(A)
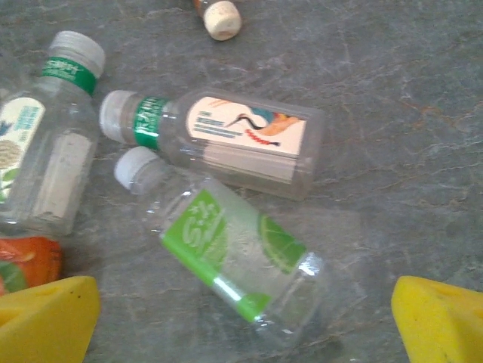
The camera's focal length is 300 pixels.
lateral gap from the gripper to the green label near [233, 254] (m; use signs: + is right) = -0.006
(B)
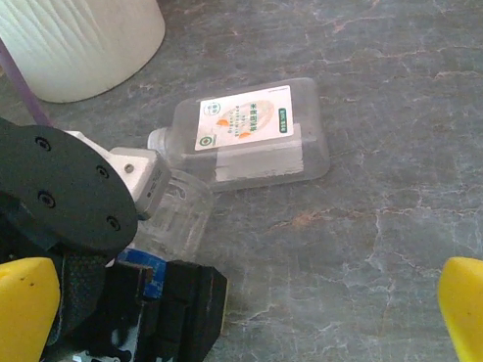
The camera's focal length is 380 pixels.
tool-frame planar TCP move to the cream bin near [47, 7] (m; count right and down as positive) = (-0.213, -0.015)
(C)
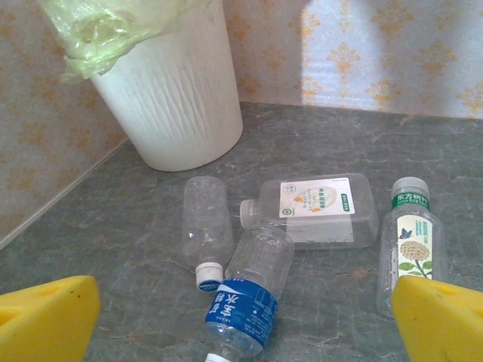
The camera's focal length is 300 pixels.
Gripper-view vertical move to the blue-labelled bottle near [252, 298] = down
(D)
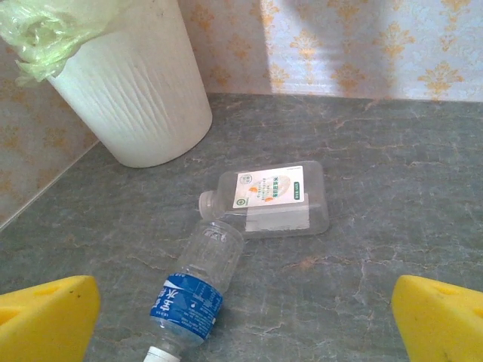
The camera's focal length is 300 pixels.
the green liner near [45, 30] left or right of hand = left
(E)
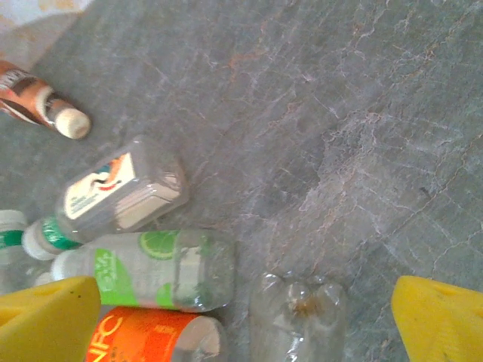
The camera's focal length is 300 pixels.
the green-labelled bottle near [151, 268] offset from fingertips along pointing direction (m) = 0.087
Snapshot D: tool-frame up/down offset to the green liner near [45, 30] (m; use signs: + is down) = -0.079
